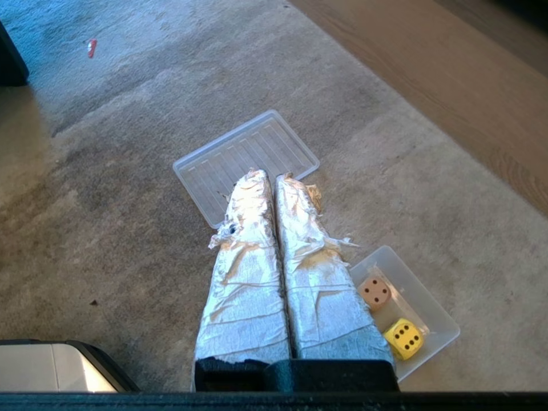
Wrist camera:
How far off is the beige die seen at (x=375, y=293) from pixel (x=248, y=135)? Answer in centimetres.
Roughly 43.2 centimetres.

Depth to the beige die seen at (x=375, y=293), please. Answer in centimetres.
The camera is 64.0 centimetres from the beige die seen at (x=375, y=293).

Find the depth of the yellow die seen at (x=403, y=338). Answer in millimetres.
I'd estimate 613 millimetres.

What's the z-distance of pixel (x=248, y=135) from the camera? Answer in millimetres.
The camera is 830 millimetres from pixel (x=248, y=135).

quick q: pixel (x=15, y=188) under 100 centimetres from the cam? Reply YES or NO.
YES

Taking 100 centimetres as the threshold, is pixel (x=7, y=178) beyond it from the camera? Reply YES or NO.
NO

